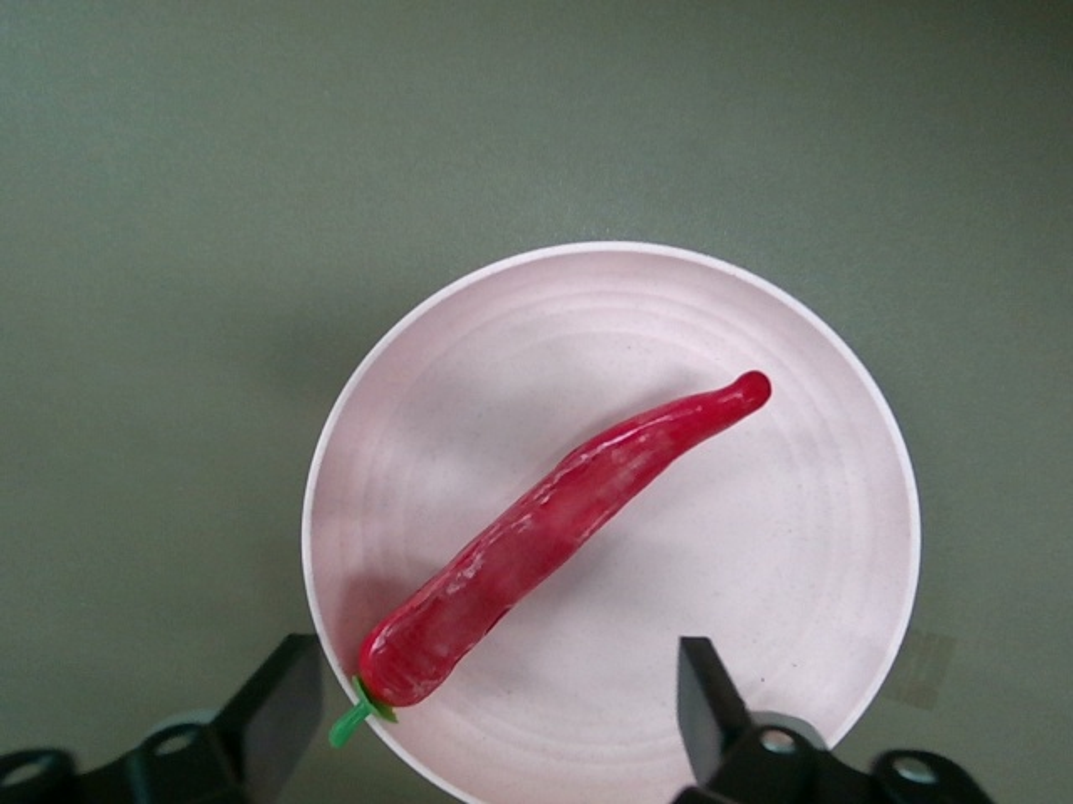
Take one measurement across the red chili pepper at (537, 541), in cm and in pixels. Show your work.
Actual size: about 14.9 cm
Edges: (359, 696), (712, 390)
Size in pixels = sqrt((712 - 359)^2 + (696 - 390)^2) = 467 px
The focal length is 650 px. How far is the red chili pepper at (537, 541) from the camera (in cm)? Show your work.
Distance from the camera = focal length * actual size / size in pixels = 650 * 14.9 / 467 = 20.7 cm
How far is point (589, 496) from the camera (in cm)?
20.3
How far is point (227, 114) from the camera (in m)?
0.22
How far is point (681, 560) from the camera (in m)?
0.23
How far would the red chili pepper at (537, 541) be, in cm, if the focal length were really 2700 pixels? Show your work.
Distance from the camera = focal length * actual size / size in pixels = 2700 * 14.9 / 467 = 86.1 cm
